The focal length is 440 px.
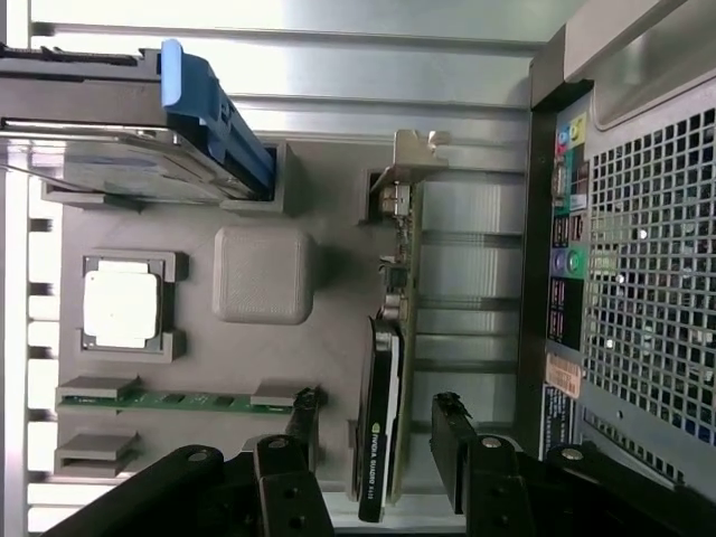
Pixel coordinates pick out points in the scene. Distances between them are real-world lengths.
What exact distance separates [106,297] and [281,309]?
172mm

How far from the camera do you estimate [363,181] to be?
0.228m

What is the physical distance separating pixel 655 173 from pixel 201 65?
170 mm

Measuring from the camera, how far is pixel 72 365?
0.266m

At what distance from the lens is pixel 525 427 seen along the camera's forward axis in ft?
0.872

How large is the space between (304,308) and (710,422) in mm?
137

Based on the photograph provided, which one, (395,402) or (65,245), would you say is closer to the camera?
(395,402)

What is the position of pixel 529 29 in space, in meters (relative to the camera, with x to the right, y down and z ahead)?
(0.107, -0.151, 0.270)

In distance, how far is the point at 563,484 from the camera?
0.301ft

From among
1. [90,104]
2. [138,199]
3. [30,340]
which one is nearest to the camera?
[90,104]

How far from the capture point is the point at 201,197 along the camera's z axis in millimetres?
233

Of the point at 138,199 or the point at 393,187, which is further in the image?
the point at 138,199

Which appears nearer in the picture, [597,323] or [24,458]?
[597,323]

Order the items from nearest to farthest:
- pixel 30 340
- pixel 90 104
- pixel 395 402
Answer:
pixel 90 104
pixel 395 402
pixel 30 340

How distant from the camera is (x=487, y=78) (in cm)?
27.1

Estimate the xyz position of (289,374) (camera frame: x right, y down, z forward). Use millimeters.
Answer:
(-42, 62, 270)

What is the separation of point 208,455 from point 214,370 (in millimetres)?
183

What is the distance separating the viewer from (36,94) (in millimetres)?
116

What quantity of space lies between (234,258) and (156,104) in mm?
46

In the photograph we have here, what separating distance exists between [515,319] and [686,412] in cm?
12.6

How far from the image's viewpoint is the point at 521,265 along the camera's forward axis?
0.901 feet

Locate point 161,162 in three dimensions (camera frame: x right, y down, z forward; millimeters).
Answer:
(-67, -38, 150)

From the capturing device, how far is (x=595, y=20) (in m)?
0.192
